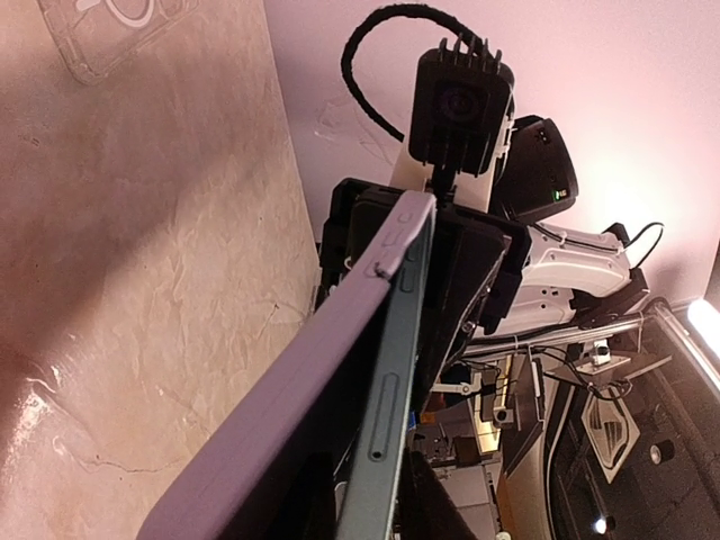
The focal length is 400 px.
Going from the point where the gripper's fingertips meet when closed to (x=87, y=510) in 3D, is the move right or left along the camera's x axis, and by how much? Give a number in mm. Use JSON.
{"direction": "left", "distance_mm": 104}

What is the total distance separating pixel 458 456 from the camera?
360.5 cm

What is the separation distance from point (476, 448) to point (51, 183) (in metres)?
4.170

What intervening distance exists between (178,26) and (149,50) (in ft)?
0.163

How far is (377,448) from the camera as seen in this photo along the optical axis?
6.4 cm

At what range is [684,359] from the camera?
24.99 inches

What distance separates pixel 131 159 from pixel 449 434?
13.497 ft

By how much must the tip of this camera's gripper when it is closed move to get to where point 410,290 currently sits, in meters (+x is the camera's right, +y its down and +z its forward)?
(0.011, -0.046, 0.007)

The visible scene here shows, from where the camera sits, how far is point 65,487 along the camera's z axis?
0.098 metres

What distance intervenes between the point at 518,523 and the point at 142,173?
17.162ft

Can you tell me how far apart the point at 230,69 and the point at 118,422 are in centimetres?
30.4

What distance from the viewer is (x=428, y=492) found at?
7.2 centimetres

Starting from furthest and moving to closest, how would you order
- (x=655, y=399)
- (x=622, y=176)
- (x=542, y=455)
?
(x=542, y=455) → (x=655, y=399) → (x=622, y=176)

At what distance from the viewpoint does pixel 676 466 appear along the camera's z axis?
2273mm

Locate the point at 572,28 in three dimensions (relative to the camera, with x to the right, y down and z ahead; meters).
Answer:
(0.339, -0.390, 0.495)

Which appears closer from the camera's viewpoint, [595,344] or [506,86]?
[506,86]

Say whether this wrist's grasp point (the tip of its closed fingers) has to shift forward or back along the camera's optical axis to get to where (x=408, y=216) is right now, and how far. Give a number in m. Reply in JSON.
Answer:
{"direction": "forward", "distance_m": 0.030}

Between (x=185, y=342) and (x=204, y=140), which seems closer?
(x=185, y=342)

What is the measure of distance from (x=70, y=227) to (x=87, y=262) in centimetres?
1.7

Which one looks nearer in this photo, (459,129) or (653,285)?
(459,129)

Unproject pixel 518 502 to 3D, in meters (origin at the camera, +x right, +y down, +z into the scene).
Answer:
(1.912, 2.828, 4.036)

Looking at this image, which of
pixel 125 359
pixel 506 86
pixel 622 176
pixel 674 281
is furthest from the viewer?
pixel 674 281

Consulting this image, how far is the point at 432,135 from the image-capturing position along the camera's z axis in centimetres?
14.9

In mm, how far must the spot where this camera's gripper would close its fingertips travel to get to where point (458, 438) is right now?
4112

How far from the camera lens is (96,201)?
0.143 metres

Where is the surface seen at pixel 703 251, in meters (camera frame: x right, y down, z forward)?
(0.816, -0.046, 0.701)

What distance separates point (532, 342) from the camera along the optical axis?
79.9 centimetres
